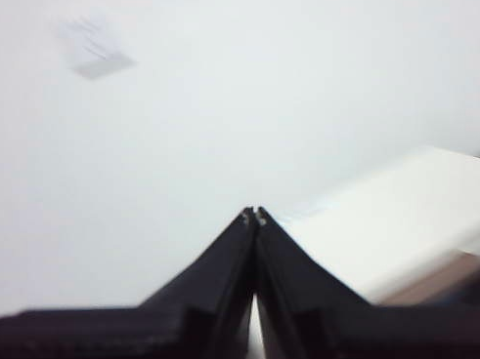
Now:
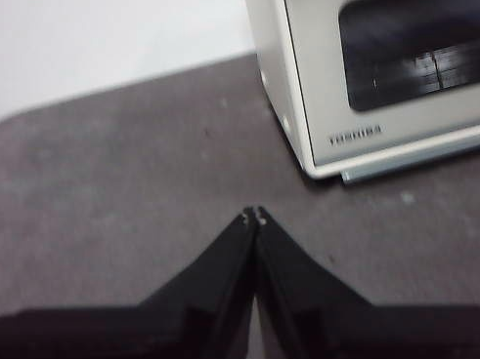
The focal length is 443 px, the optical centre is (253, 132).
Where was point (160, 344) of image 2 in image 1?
on the gripper
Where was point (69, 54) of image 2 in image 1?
hidden
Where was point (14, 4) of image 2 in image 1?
[5, 300]
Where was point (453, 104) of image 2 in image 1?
out of view
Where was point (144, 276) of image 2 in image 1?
out of view
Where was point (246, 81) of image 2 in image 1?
hidden
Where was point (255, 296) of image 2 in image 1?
on the gripper
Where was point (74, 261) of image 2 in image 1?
out of view
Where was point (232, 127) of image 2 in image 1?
out of view
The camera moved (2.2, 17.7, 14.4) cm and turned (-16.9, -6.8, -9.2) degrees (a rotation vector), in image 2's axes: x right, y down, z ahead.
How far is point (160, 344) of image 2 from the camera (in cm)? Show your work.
Match in image 1: it moves with the camera, so can't triangulate
Depth by eye: about 5.2 cm
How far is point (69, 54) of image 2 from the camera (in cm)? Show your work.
Match in image 1: hidden, so can't triangulate
Depth by eye: about 71.1 cm
